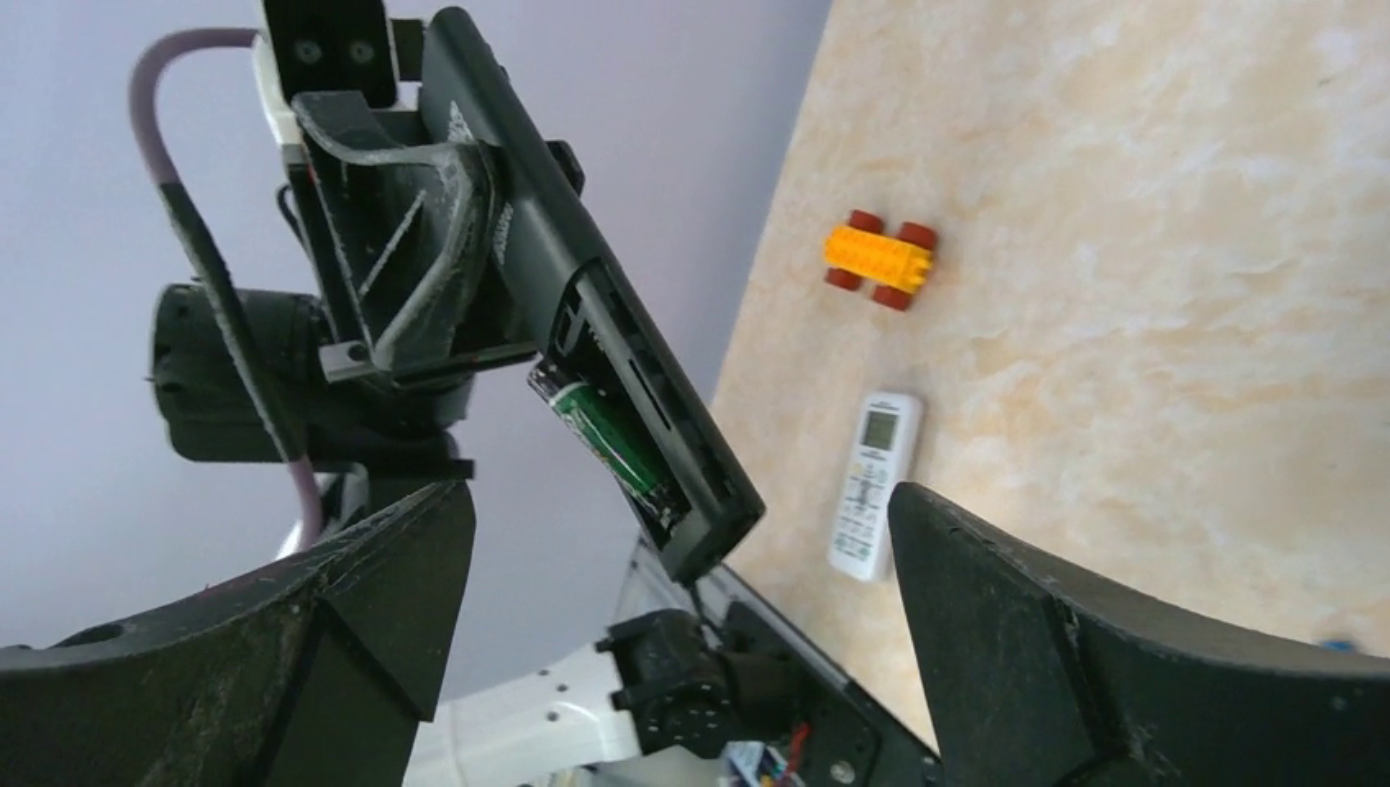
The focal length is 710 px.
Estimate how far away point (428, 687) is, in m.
0.12
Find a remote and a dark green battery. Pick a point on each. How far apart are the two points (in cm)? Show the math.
Remote: pixel (885, 435), depth ≈ 49.1 cm
Dark green battery: pixel (615, 446), depth ≈ 12.1 cm
Offset across the image ≈ 14.6 cm
Depth offset = 49.1 - 12.1 = 37.0 cm
Distance = √(offset across the image² + depth offset²) = √(14.6² + 37.0²) = 39.8 cm
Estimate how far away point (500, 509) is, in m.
0.74
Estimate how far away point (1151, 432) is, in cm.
35.8
